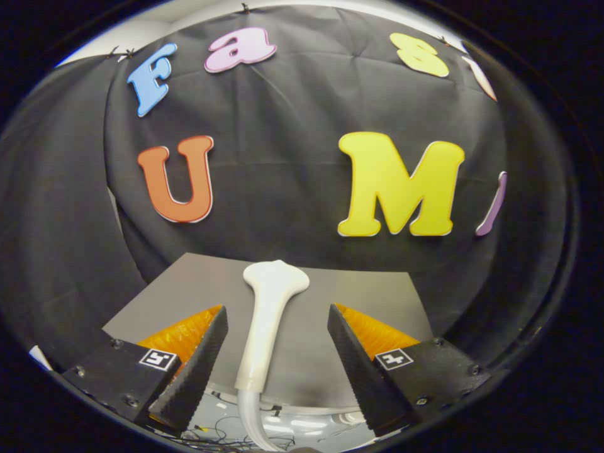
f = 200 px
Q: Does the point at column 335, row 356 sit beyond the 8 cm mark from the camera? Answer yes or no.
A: yes
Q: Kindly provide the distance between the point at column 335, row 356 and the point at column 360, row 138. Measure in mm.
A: Best guess: 489 mm.
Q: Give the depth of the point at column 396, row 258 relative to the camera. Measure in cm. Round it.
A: Looks like 54 cm.
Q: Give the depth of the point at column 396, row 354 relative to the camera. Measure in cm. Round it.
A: The camera is 7 cm from the point at column 396, row 354.
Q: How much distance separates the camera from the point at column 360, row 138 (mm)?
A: Looks like 427 mm.
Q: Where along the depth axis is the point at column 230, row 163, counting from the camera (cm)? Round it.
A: That's 48 cm.
